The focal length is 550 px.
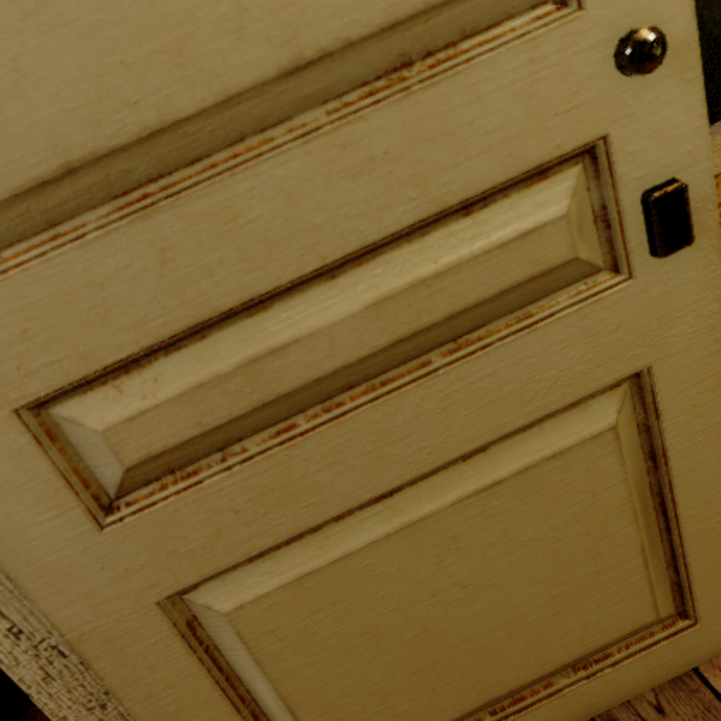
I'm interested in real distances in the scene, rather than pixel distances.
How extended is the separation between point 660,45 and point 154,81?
0.59 meters

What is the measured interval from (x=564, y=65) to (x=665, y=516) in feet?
2.63

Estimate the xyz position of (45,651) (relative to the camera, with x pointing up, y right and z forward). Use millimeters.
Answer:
(-447, -491, 844)

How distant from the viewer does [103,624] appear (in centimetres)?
81

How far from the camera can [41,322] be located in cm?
62

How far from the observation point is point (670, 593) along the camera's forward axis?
1.16 m

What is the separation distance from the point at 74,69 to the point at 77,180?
0.38ft

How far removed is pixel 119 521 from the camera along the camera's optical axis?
0.76m

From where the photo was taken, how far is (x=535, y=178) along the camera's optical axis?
74 centimetres

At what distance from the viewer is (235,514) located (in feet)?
2.62

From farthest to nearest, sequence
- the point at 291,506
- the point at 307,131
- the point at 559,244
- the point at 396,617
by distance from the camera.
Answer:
1. the point at 396,617
2. the point at 291,506
3. the point at 559,244
4. the point at 307,131

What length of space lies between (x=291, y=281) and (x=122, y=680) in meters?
0.69

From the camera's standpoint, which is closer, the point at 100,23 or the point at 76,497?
the point at 100,23

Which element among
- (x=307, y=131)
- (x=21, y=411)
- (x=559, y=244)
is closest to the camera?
(x=307, y=131)

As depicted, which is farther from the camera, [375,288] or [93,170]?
[375,288]

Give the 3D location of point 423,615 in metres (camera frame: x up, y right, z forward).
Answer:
(-0.43, 0.10, 0.98)

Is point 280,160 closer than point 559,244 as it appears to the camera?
Yes

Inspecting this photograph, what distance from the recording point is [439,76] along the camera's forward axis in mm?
630

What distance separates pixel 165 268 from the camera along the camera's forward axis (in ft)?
2.07

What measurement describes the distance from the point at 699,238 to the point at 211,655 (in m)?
0.98

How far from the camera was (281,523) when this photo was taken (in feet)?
2.71

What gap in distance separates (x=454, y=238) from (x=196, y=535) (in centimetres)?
55

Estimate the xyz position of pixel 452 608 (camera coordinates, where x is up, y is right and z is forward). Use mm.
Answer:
(-417, 150, 993)
